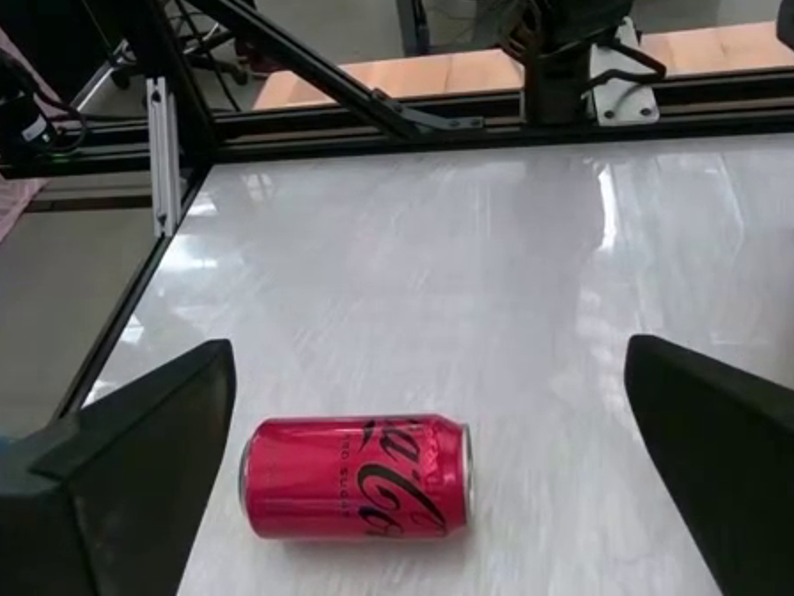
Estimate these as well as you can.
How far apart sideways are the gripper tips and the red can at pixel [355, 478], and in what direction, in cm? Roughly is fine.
Estimate: 2 cm left.
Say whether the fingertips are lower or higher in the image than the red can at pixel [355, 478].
The fingertips are higher in the image.
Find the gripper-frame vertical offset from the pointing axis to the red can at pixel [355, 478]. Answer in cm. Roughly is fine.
Go 14 cm down.
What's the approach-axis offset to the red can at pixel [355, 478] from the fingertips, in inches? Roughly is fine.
6 in.
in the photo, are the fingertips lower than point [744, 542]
No.
